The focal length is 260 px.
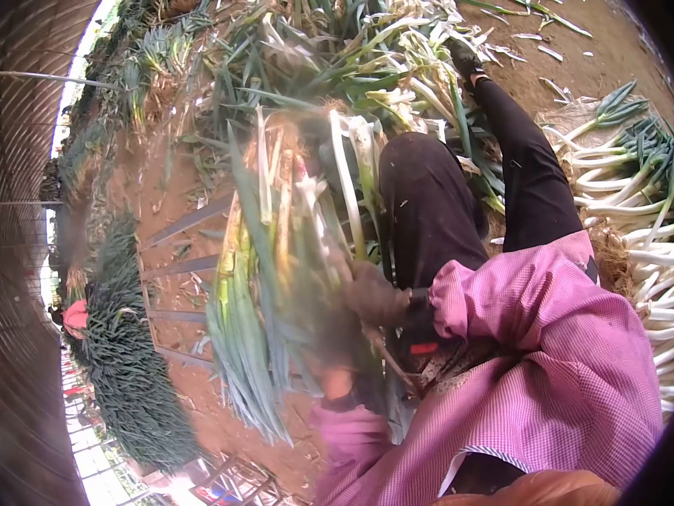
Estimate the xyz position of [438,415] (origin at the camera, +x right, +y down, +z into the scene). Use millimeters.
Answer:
(117, 181, 231)

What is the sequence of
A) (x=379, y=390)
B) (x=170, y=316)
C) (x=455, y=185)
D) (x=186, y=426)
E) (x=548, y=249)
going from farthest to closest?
(x=186, y=426) → (x=170, y=316) → (x=379, y=390) → (x=455, y=185) → (x=548, y=249)

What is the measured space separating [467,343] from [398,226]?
0.634ft

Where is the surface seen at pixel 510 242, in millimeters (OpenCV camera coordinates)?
(324, -17, 403)

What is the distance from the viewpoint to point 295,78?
84.2cm

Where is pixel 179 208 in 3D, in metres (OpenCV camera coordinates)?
(-0.937, -0.267, 1.328)

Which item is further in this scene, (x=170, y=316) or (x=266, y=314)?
(x=170, y=316)

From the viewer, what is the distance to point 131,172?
166.1cm

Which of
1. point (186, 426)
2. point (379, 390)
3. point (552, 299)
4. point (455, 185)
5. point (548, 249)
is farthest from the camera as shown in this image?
point (186, 426)

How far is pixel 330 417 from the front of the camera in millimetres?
359

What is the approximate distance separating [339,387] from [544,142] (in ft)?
1.97

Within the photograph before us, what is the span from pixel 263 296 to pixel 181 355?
0.56 m

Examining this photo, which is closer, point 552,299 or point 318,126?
point 552,299

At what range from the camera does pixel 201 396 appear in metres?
1.39

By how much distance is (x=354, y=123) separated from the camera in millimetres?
474

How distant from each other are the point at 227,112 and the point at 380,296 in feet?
3.56

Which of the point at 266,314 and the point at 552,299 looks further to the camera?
the point at 266,314

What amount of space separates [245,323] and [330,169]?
1.268 ft

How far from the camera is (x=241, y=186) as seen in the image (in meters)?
0.53

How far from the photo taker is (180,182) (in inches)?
51.57

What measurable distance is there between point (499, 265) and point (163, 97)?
6.737 feet

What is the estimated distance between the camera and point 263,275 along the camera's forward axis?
56.4cm

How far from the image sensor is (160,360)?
1445 millimetres
